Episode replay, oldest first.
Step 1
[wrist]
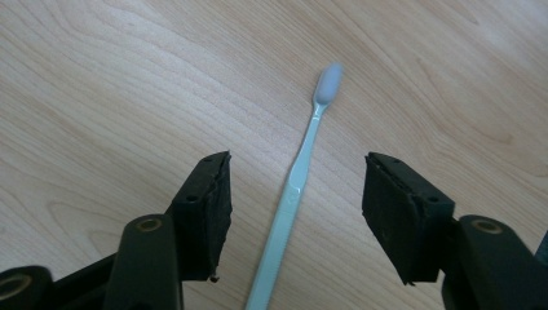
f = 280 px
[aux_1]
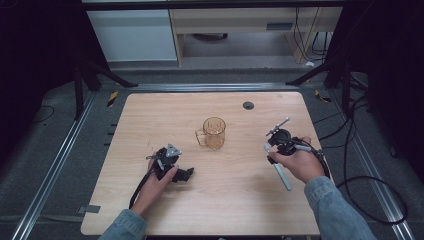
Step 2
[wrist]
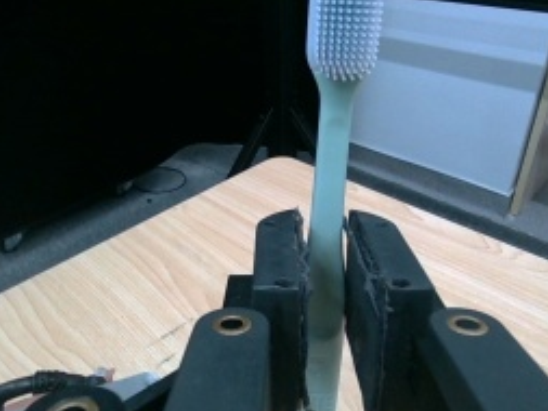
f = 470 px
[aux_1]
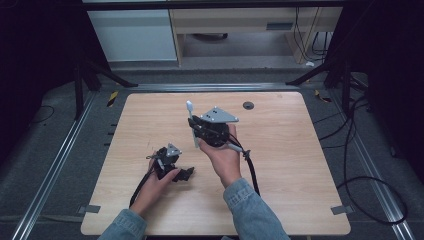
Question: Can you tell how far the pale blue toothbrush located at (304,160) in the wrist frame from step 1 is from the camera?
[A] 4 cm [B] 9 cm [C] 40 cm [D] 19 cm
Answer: D

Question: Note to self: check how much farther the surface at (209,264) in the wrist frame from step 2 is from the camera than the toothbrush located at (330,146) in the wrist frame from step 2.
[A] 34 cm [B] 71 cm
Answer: A

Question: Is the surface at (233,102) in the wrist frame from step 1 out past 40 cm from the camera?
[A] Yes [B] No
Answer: B

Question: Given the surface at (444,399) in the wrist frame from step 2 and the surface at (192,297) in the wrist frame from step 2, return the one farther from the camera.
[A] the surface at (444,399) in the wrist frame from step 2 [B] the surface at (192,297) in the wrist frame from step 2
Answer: B

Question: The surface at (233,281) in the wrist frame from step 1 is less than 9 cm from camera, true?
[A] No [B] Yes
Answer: A

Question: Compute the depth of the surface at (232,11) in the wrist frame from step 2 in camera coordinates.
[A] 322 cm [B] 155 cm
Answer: B

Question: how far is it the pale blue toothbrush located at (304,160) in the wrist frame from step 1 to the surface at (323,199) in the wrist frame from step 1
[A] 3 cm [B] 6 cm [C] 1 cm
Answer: A

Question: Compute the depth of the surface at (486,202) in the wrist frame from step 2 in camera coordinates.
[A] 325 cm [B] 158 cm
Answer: B

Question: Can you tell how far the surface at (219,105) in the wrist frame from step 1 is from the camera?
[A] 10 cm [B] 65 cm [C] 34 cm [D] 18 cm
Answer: D

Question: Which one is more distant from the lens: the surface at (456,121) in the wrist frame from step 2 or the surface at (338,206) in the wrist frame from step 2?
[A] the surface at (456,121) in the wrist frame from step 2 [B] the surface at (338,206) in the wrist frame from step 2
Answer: A

